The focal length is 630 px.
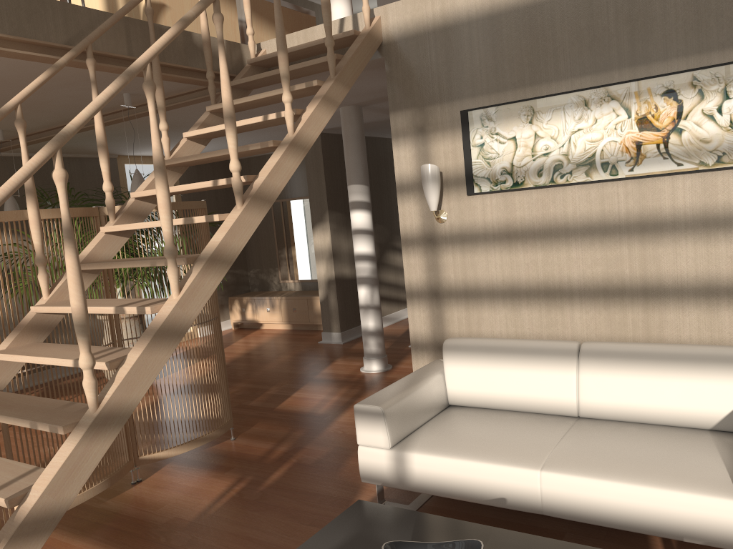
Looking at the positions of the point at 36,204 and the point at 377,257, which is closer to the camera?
the point at 36,204

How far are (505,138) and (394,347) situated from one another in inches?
141

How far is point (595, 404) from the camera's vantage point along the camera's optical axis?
299cm

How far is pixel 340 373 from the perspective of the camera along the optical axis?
587 cm

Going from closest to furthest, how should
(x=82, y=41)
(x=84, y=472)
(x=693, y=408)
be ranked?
1. (x=84, y=472)
2. (x=693, y=408)
3. (x=82, y=41)

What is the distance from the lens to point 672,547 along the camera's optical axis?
2.58m

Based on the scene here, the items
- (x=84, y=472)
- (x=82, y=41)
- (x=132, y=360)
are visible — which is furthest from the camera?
(x=82, y=41)

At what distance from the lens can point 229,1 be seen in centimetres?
571

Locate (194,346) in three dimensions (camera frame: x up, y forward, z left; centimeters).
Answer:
(-89, 789, 214)

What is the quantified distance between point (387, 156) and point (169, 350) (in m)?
6.08

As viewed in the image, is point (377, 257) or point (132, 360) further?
point (377, 257)

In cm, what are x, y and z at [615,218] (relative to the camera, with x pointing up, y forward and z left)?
(29, 330, -130)

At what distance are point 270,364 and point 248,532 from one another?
349cm

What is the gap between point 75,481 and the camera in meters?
2.14

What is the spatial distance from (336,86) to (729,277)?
2.22 metres

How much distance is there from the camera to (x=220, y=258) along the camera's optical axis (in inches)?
107

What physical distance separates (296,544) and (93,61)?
2600 millimetres

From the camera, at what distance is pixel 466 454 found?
275 cm

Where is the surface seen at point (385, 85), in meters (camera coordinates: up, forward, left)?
(1.44, 4.81, -0.14)

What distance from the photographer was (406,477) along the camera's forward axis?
9.46 ft

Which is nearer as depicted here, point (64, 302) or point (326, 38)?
point (64, 302)

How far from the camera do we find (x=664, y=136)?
3115 millimetres

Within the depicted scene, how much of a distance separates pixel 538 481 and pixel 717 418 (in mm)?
854
